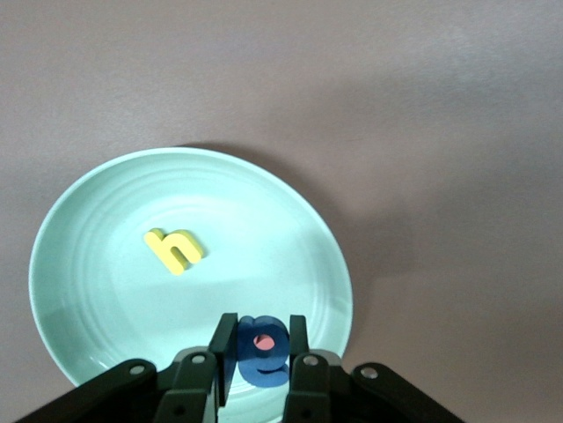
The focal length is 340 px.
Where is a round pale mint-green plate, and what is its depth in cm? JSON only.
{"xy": [110, 306], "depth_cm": 23.5}
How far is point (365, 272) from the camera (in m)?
0.229
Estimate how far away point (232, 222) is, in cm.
21.5
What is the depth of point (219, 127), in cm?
20.6
